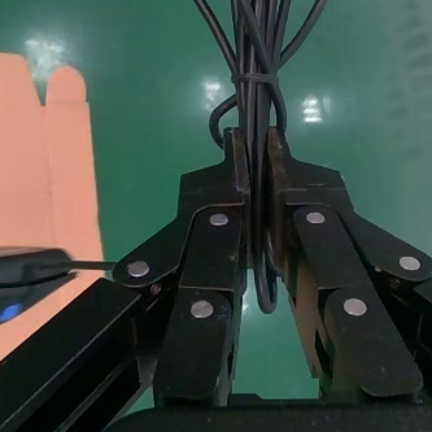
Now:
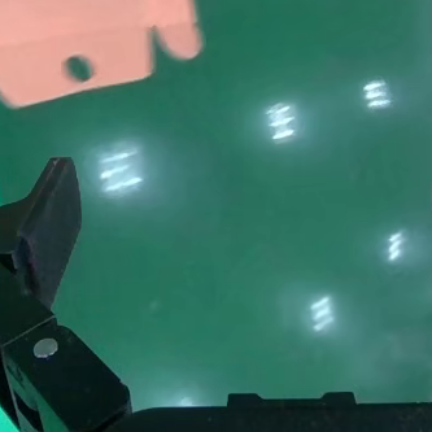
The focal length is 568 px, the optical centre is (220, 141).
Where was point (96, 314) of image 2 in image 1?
out of view
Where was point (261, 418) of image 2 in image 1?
on the gripper
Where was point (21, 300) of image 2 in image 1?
on the gripper
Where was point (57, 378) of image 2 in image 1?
on the gripper
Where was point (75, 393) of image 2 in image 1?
on the gripper
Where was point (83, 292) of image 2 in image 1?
out of view
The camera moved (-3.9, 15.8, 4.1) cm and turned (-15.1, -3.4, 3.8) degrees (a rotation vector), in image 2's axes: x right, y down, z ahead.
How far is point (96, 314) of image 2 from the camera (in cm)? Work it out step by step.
In image 1: out of view, so can't triangulate
Depth by eye ≈ 48.4 cm
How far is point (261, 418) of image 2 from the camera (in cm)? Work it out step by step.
In image 1: it moves with the camera, so can't triangulate
Depth by eye ≈ 6.9 cm
